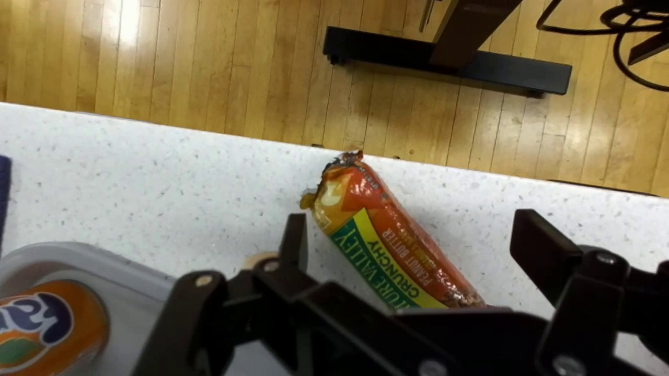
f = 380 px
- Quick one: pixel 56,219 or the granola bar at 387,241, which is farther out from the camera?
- Pixel 56,219 is further.
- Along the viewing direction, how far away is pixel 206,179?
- That's 23.2 cm.
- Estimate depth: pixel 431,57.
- Approximately 84.5 cm.
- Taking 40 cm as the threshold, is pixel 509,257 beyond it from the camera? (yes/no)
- No.
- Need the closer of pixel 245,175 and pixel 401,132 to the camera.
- pixel 245,175
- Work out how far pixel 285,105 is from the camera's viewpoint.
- I'd estimate 104.0 cm.
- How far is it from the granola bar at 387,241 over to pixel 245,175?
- Close to 9.3 cm.
